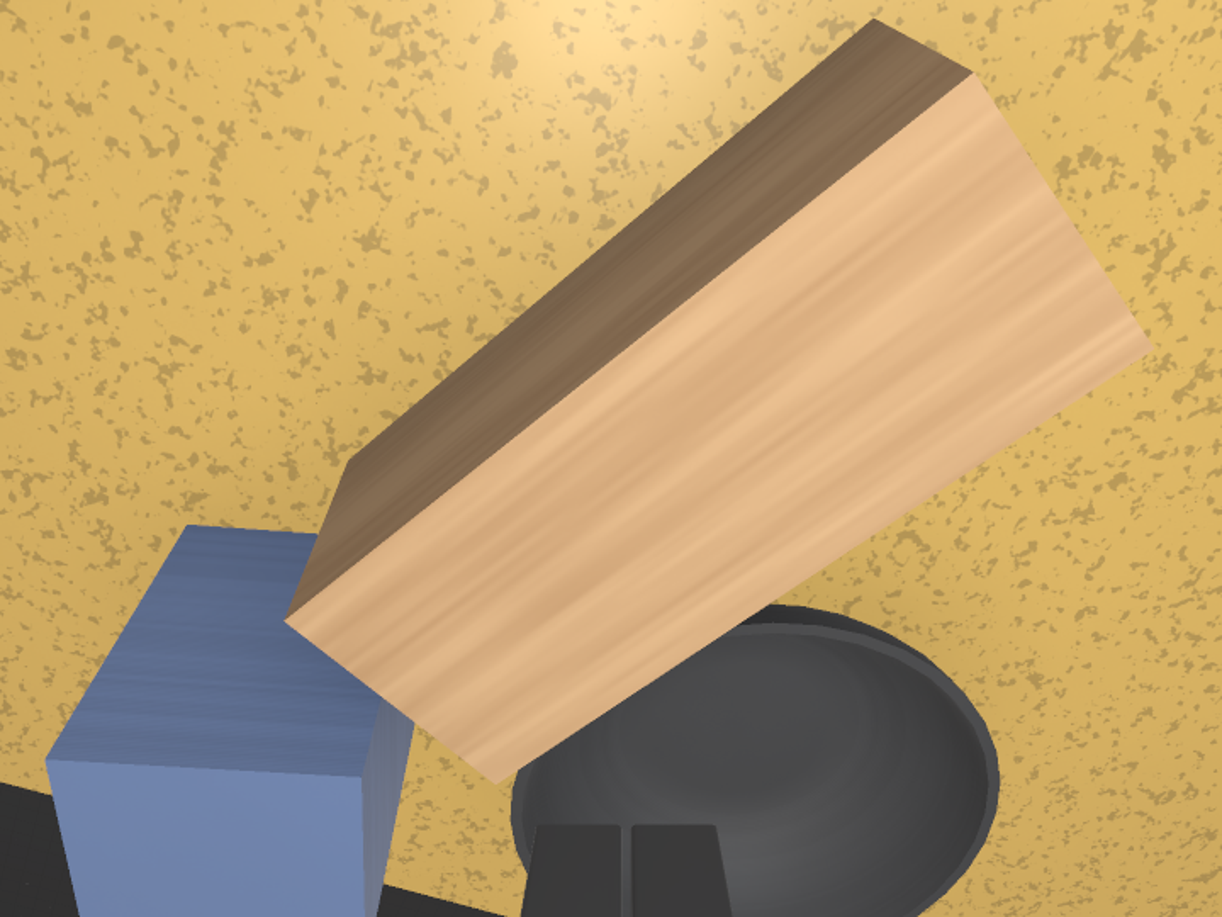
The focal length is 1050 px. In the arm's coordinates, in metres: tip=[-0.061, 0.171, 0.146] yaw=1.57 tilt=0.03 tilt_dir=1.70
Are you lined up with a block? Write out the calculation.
Block: pixel (713, 406)
Going straight down, the gripper lands at: (608, 426)
Error right in the picture ≈ 0.018 m
Error up in the picture ≈ 0.004 m
Picture right, in the arm's axes = (cos(yaw), sin(yaw)) = (cos(1.57), sin(1.57)) = (0.001, 1.000)
Picture up, in the arm's axes = (-sin(yaw), cos(yaw)) = (-1.000, 0.001)
Move = error right × picture right + error up × picture up = 0.018 × (0.001, 1.000) + 0.004 × (-1.000, 0.001) = (-0.004, 0.018) m
Target = tip + move = (-0.061, 0.171) + (-0.004, 0.018) = (-0.065, 0.189) m
Distance to move = √((-0.004)² + 0.018²) = 0.018 m
Lined up (within 0.02 m)? 0.018 < 0.02, so yes
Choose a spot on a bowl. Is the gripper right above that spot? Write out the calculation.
Bowl: pixel (788, 768)
Going straight down, the gripper lands at: (608, 426)
Error right in the picture ≈ 0.051 m
Error up in the picture ≈ -0.146 m
Picture right, in the arm's axes = (cos(yaw), sin(yaw)) = (cos(1.57), sin(1.57)) = (0.001, 1.000)
Picture up, in the arm's axes = (-sin(yaw), cos(yaw)) = (-1.000, 0.001)
Move = error right × picture right + error up × picture up = 0.051 × (0.001, 1.000) + (-0.146) × (-1.000, 0.001) = (0.146, 0.051) m
Target = tip + move = (-0.061, 0.171) + (0.146, 0.051) = (0.085, 0.222) m
Distance to move = √(0.146² + 0.051²) = 0.155 m
Lined up (within 0.02 m)? 0.155 ≥ 0.02, so no
